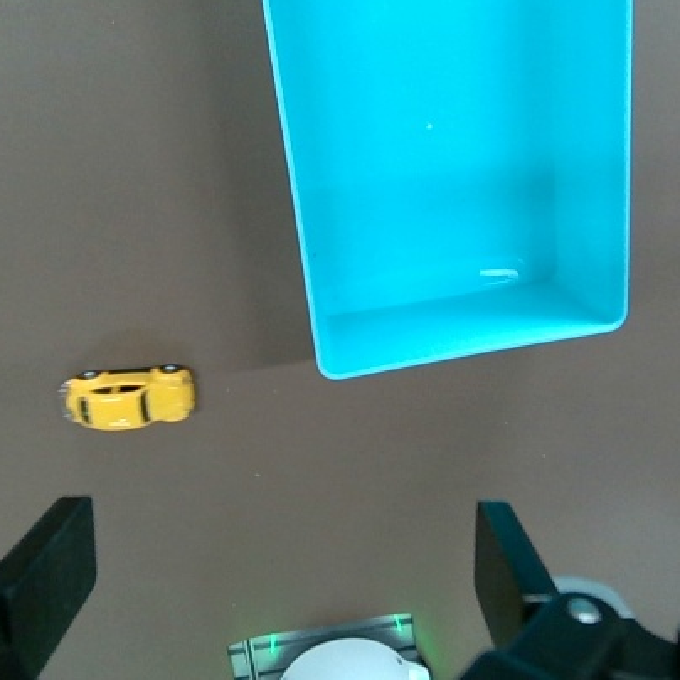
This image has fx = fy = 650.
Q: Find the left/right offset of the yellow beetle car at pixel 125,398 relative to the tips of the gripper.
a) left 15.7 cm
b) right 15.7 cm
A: a
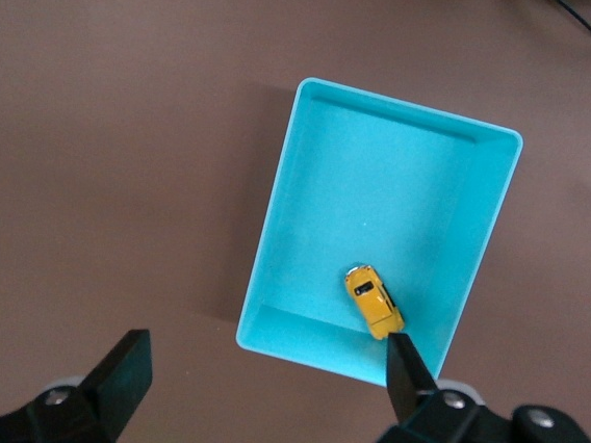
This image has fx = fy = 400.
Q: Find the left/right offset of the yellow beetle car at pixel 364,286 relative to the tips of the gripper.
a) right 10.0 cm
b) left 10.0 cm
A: a
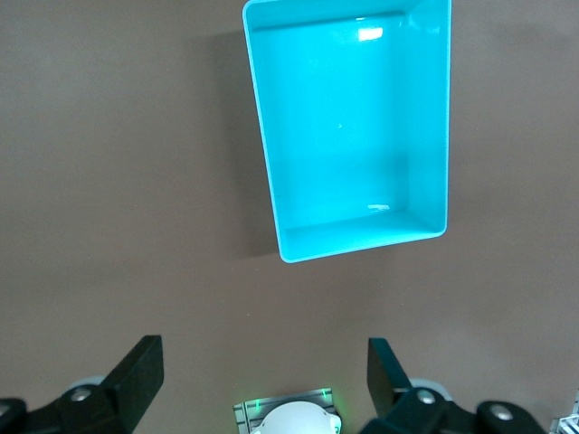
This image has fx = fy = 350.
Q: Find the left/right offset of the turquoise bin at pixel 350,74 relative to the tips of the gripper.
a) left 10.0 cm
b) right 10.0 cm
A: b
